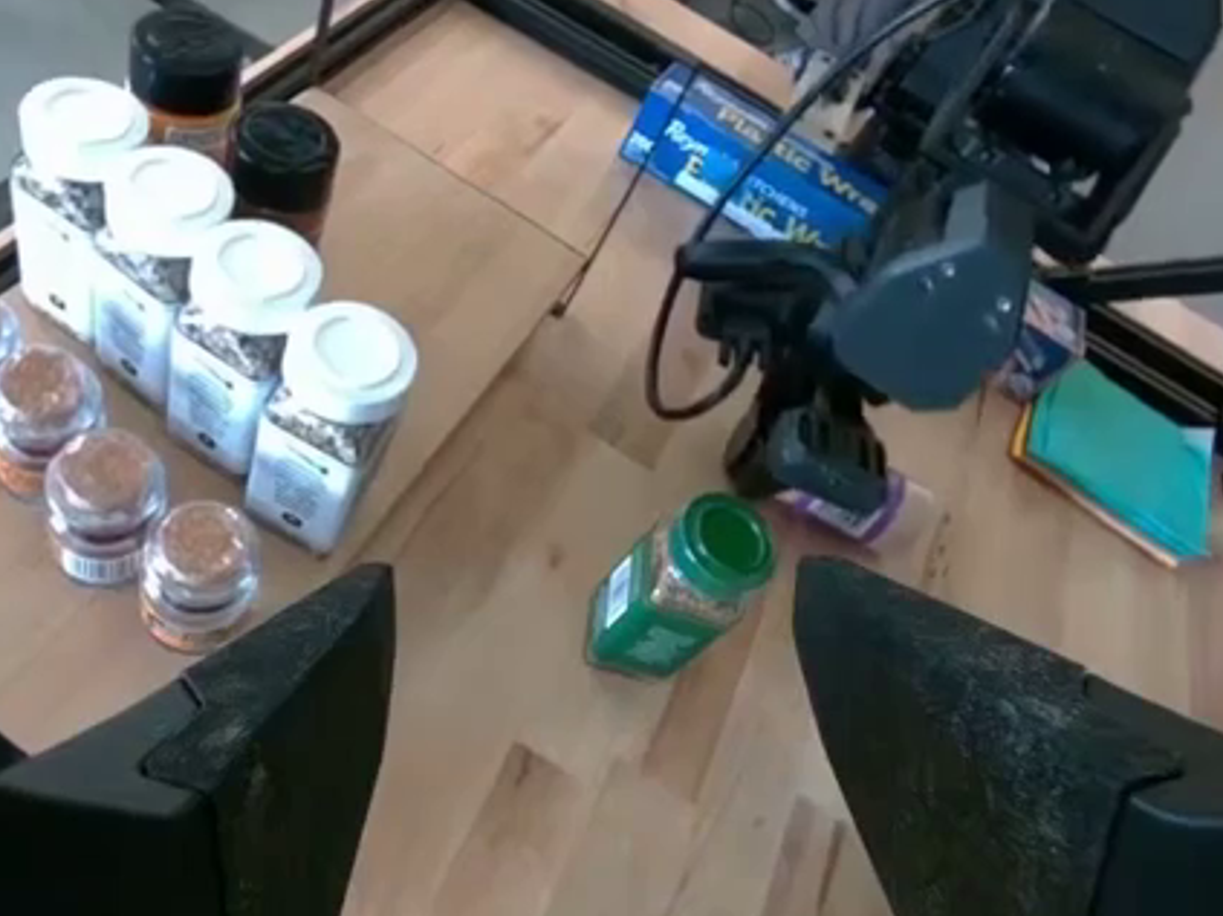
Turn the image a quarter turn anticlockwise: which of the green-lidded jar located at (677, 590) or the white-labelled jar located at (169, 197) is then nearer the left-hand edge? the white-labelled jar
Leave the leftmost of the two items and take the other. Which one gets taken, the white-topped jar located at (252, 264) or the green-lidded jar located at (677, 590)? the green-lidded jar
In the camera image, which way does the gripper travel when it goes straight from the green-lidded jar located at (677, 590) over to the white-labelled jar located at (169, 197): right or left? left
